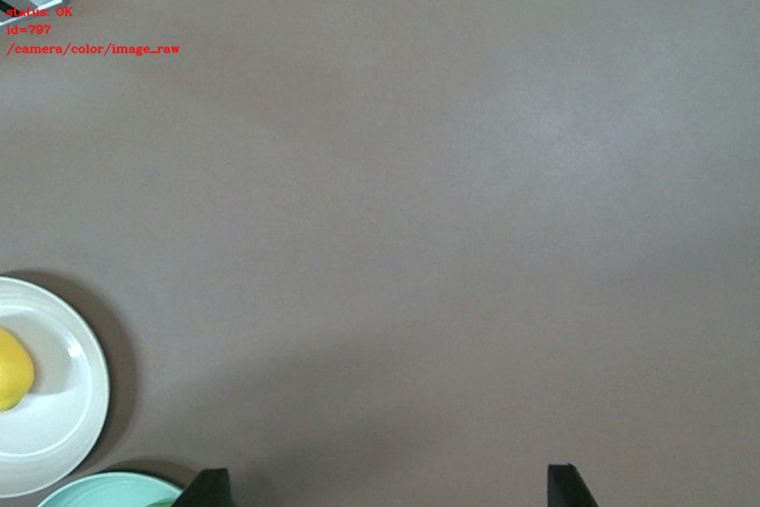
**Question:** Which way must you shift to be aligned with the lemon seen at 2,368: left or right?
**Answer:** Left

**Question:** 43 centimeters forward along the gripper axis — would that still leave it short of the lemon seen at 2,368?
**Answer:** No

